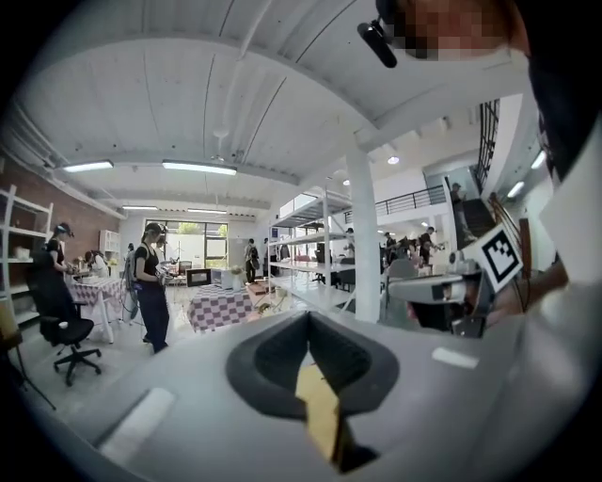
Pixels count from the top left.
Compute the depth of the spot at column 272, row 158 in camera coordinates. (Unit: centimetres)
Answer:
About 232 centimetres.
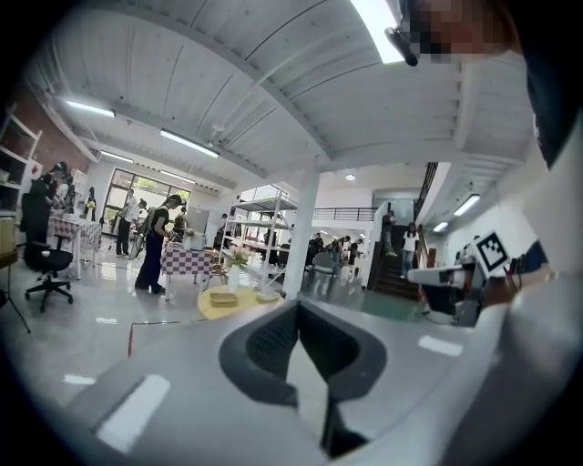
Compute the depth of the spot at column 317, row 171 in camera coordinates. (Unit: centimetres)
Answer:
About 254 centimetres.
